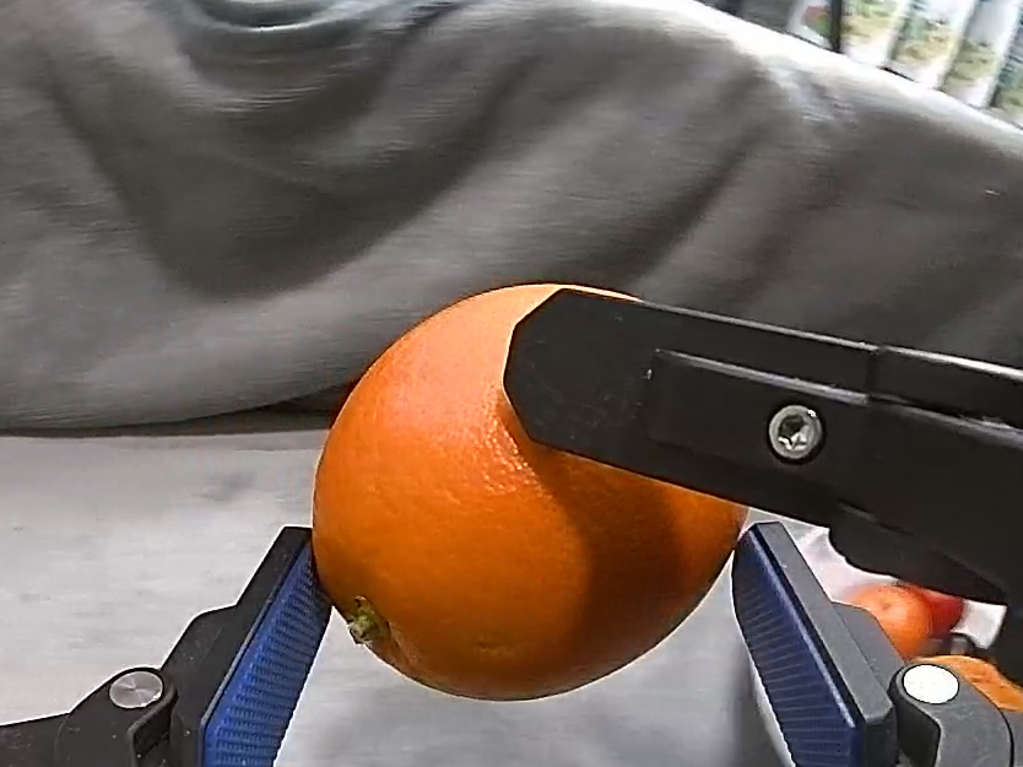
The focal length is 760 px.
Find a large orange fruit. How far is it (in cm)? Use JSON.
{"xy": [497, 563], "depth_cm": 9.2}
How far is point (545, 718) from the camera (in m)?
0.231
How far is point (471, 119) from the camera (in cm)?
27.7
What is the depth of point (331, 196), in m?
0.275
